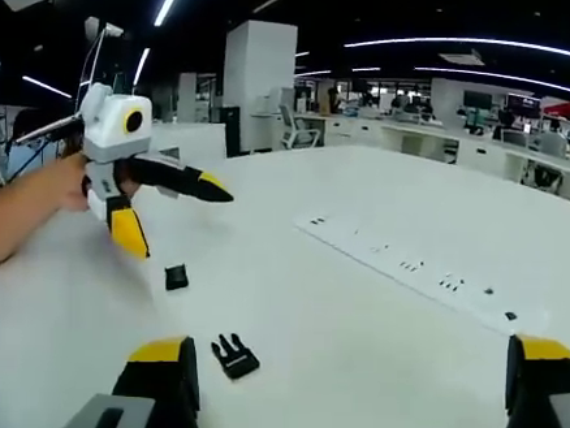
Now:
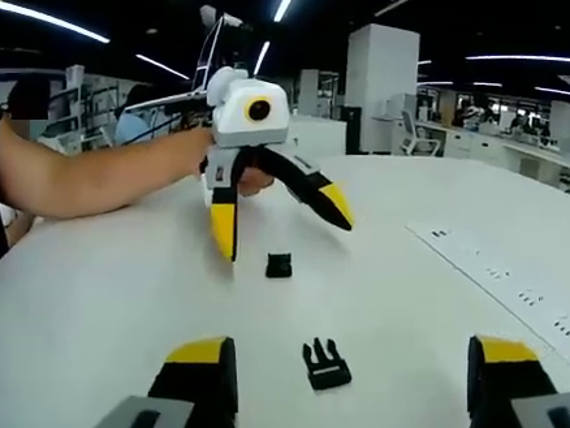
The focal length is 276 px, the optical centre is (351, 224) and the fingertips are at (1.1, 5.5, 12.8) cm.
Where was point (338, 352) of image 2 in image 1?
[242, 343]
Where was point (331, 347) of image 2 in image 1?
[235, 340]
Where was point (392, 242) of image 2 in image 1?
[276, 236]
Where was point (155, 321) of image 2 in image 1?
[79, 350]
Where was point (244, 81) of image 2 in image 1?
[113, 95]
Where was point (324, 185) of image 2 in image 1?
[199, 175]
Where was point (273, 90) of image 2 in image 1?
[143, 100]
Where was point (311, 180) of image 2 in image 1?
[185, 174]
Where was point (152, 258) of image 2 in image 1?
[59, 291]
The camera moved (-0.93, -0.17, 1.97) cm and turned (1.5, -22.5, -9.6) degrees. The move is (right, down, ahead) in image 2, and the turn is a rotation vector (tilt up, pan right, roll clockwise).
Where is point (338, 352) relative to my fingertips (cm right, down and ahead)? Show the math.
In image 1: (242, 343)
Lens distortion: too large to triangulate
Estimated depth ≈ 14.2 cm
Right of the camera ≈ -0.7 cm
Down from the camera ≈ 7.1 cm
From the fingertips = (right, down, depth) - fingertips = (-0.7, 7.1, 14.2) - (1.1, 5.5, 12.8) = (-1.8, 1.6, 1.4) cm
Between the fingers? maybe
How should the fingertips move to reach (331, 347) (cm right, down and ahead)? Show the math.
In image 1: (235, 340)
Lens distortion: too large to triangulate
Estimated depth ≈ 14.5 cm
Right of the camera ≈ -1.2 cm
Down from the camera ≈ 7.0 cm
From the fingertips = (right, down, depth) - fingertips = (-1.2, 7.0, 14.5) - (1.1, 5.5, 12.8) = (-2.3, 1.5, 1.7) cm
Between the fingers? no
